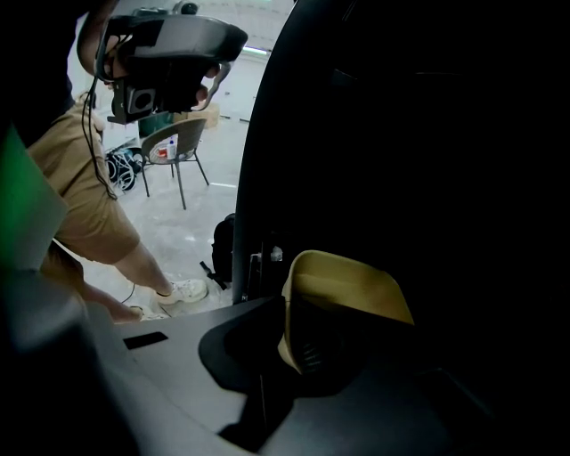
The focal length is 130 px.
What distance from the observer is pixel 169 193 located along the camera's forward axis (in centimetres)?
114.4

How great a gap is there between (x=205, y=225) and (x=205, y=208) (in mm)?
216

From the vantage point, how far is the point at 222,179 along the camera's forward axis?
4.879 ft

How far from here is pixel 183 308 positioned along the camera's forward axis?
57.8 cm

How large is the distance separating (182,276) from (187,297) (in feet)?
0.570

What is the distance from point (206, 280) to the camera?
0.737 meters

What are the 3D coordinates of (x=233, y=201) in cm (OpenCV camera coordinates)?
(-53.0, -24.8, 130.2)

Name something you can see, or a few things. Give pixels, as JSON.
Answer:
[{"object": "yellow container", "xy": [347, 286]}]

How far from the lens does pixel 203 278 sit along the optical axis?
0.744 m

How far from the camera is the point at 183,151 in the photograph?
2.882 feet

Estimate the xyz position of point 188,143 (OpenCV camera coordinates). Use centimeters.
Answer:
(-82.0, -69.1, 87.8)

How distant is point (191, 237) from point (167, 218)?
345 mm

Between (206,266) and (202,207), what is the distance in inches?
24.94

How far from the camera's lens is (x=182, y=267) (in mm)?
745

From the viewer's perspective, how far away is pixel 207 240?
3.095 ft
